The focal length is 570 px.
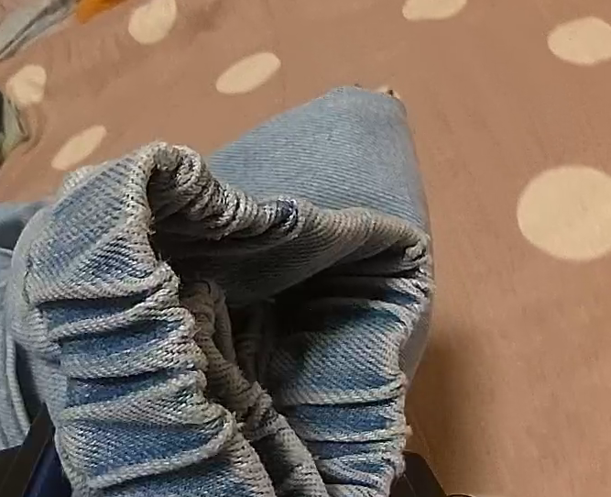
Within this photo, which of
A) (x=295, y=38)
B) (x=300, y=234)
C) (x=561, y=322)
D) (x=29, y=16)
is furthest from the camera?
(x=29, y=16)

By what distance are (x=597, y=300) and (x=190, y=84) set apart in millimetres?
459

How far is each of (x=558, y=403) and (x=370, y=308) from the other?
158 mm

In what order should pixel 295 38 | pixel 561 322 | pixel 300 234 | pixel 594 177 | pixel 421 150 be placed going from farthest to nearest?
1. pixel 295 38
2. pixel 421 150
3. pixel 594 177
4. pixel 561 322
5. pixel 300 234

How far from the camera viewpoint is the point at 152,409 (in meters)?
0.065

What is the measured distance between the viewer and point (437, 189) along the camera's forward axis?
0.335 meters

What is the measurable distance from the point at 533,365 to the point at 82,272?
21.6cm

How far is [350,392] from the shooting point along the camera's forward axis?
0.095 meters

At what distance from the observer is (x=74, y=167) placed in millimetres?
538

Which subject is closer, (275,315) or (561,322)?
(275,315)

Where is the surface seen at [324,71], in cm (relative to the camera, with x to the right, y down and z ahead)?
(2.1, -15.8, 49.2)

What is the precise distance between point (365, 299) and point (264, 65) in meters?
0.483

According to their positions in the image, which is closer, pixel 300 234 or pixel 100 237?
pixel 100 237

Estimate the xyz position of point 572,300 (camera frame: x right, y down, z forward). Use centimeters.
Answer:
(12.8, 2.4, 24.8)

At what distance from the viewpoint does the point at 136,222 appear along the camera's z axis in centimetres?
6.6

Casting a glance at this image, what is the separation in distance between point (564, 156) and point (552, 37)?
155 millimetres

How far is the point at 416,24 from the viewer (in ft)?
1.635

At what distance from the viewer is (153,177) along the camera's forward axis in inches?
2.83

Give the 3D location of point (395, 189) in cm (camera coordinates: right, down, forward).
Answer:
(2.4, -1.6, 15.0)

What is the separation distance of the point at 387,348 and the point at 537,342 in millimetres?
171

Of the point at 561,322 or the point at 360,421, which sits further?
the point at 561,322

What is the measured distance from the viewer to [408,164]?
157 millimetres

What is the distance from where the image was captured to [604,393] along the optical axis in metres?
0.210
